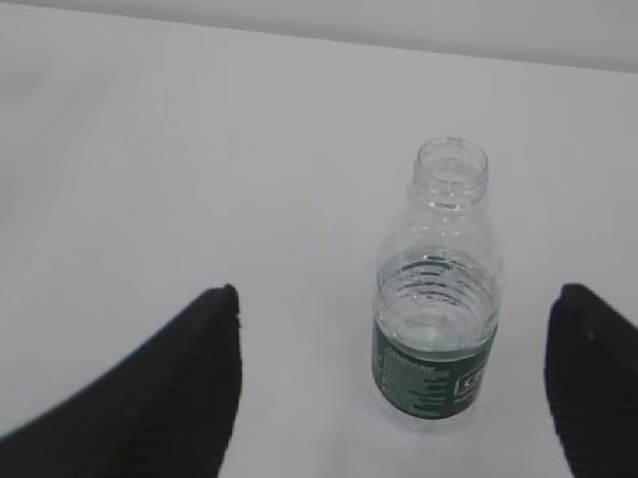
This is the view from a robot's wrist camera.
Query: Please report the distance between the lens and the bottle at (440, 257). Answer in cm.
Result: Maybe 28.0 cm.
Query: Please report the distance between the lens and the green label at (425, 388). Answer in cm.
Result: Maybe 31.5 cm.
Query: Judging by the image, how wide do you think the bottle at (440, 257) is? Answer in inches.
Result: 2.2 in or so.
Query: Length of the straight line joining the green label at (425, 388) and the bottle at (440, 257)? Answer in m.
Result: Approximately 0.078 m.
